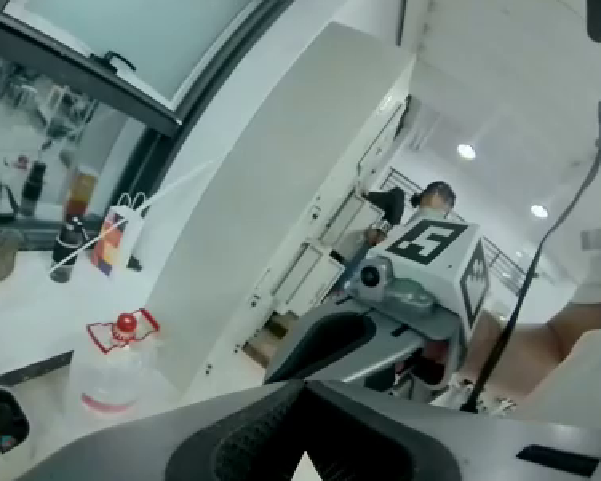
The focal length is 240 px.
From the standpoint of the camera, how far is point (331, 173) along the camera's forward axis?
873 mm

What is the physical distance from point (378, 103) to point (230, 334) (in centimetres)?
118.2

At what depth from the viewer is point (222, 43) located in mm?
899

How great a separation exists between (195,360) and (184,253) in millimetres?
512

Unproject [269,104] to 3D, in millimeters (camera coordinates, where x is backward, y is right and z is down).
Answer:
(-931, -126, -562)

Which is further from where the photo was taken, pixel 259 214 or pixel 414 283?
pixel 259 214

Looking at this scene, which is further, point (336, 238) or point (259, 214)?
point (336, 238)

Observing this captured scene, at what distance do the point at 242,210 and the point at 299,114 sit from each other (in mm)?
441

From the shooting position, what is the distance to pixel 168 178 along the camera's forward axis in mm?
1035

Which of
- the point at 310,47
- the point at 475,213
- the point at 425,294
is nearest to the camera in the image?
the point at 425,294

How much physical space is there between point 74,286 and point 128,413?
0.512 metres

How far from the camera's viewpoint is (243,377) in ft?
4.445

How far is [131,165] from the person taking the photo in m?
1.056

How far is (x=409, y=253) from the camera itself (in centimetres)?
18.1

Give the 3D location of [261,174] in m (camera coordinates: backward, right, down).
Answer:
(-0.929, -0.152, -0.259)

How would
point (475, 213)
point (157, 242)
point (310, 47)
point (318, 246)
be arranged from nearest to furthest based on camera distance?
1. point (310, 47)
2. point (157, 242)
3. point (318, 246)
4. point (475, 213)

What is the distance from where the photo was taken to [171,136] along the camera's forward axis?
996 millimetres

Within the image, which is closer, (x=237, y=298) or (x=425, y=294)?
(x=425, y=294)

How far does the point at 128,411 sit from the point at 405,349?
3.164 ft

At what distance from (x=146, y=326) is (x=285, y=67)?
1130 millimetres

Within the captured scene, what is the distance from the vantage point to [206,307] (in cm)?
98.2

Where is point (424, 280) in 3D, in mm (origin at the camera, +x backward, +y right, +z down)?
(-161, 90, 28)

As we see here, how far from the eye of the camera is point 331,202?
3.713ft
